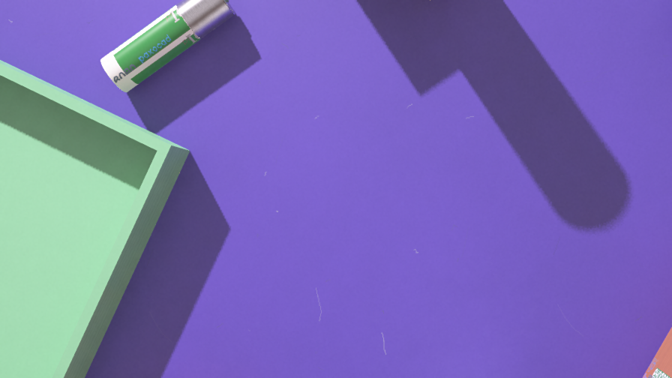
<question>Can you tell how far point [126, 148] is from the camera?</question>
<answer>Somewhere near 46.0cm.</answer>
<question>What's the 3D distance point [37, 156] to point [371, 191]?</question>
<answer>About 17.9cm.</answer>
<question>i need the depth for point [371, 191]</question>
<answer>I'd say 44.3cm.</answer>
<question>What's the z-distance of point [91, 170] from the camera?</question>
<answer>Looks like 46.2cm.</answer>
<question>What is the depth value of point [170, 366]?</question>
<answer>45.4cm, roughly.</answer>
